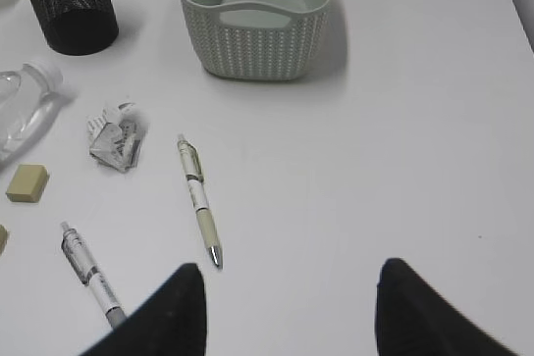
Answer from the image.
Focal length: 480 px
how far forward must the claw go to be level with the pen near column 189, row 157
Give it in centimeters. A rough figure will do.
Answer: About 32cm
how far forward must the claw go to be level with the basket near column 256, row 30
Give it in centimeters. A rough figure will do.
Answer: About 37cm
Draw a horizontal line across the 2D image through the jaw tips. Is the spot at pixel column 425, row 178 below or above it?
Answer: Above
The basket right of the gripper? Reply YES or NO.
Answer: NO
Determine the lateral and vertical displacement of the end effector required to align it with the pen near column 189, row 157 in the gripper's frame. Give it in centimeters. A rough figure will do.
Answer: 9cm left, 7cm down
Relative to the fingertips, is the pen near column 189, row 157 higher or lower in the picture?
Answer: Higher
